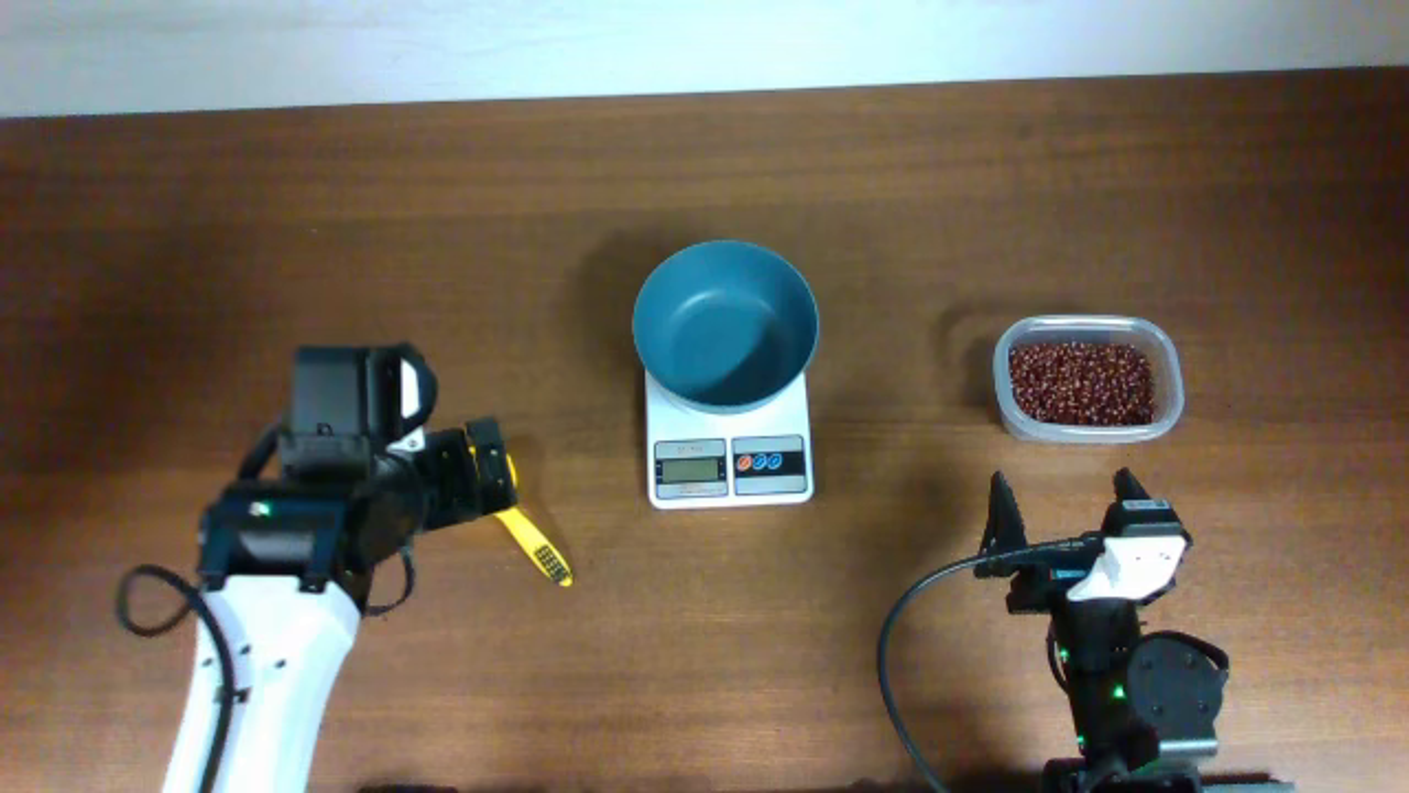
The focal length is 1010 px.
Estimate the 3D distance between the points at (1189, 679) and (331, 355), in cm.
53.1
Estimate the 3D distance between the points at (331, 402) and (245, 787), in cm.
20.5
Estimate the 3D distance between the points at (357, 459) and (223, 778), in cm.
17.9
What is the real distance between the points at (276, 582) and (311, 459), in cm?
9.4
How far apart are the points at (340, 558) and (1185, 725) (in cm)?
48.1
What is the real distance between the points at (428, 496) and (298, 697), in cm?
20.3
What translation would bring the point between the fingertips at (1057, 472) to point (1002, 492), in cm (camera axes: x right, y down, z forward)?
-5.0, 1.3, -2.7
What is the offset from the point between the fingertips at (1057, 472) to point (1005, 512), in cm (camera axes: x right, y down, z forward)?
-5.3, 2.5, -4.3
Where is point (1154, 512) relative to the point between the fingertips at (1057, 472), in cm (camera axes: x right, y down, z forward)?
5.6, 2.6, -4.0
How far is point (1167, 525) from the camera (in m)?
0.72
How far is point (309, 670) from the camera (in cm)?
47.6
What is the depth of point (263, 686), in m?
0.45
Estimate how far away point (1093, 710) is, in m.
0.67
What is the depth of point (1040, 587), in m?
0.70
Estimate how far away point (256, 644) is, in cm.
46.3
